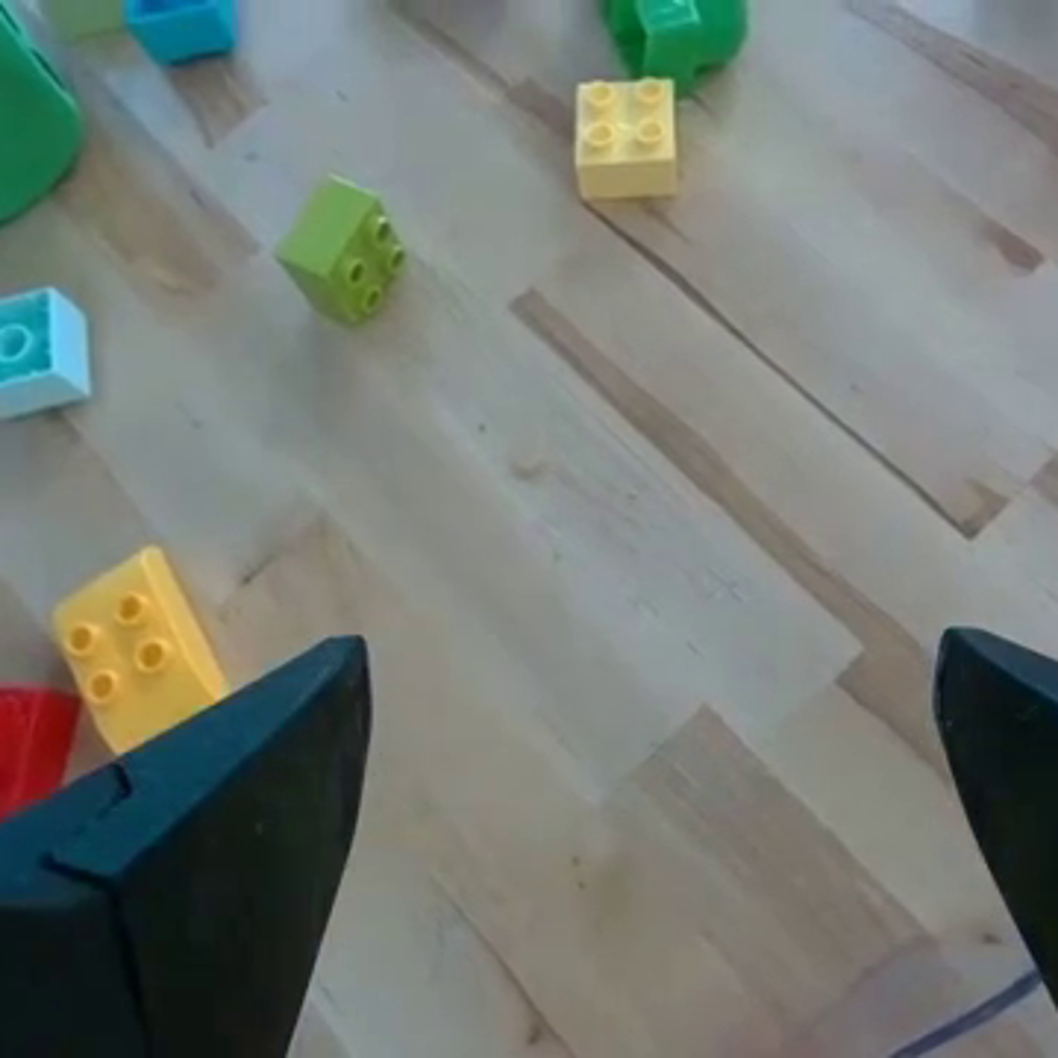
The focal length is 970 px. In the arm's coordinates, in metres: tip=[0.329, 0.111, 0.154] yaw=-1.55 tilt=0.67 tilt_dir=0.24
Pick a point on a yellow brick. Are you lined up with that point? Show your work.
Yellow brick: pixel (133, 639)
Going straight down, the gripper lands at: (729, 764)
Gap right in the image ≈ -0.165 m
Gap up in the image ≈ 0.032 m
Image right, in the arm's axes = (cos(yaw), sin(yaw)) = (cos(-1.55), sin(-1.55)) = (0.021, -1.000)
Image up, in the arm's axes = (-sin(yaw), cos(yaw)) = (1.000, 0.021)
Move = gap right * image right + gap up * image up = -0.165 * (0.021, -1.000) + 0.032 * (1.000, 0.021) = (0.029, 0.166) m
Target = tip + move = (0.329, 0.111) + (0.029, 0.166) = (0.358, 0.277) m
Length of the move = sqrt(0.029^2 + 0.166^2) = 0.169 m
Lined up (within 0.02 m)? 0.169 >= 0.02, so no
